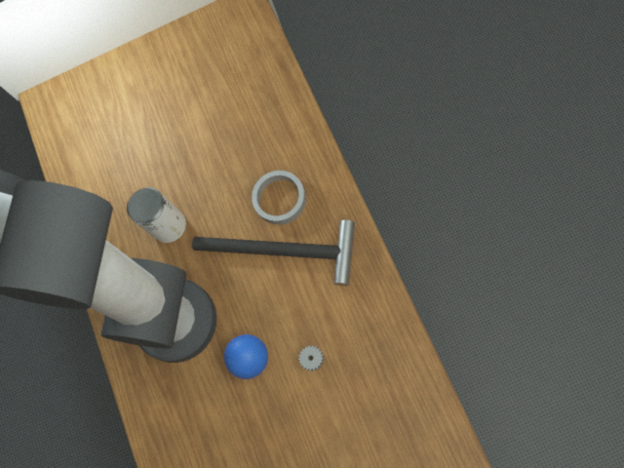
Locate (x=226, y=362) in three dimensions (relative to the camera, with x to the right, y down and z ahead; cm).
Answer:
(-13.8, 20.8, 123.9)

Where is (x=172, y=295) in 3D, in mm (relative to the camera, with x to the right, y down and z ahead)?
(-213, 94, 1161)

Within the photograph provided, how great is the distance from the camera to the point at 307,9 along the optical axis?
7.485ft

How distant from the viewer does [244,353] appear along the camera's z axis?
1224mm

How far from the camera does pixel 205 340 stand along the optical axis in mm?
1286

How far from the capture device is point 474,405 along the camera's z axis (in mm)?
1880

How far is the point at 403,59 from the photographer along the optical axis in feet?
7.156

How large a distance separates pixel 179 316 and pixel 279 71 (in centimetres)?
51.1

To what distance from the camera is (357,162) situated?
6.938ft

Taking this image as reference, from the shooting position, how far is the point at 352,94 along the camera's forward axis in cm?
217.7

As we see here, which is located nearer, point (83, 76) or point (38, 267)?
point (38, 267)

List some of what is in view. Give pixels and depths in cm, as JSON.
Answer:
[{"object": "ball", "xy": [246, 357], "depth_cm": 122.2}]

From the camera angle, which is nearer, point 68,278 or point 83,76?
point 68,278

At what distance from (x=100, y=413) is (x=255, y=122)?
102.6 cm

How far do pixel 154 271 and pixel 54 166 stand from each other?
1.470ft

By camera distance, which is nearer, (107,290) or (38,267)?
(38,267)

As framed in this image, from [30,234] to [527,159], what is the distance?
1518mm

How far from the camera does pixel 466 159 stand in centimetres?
206.5
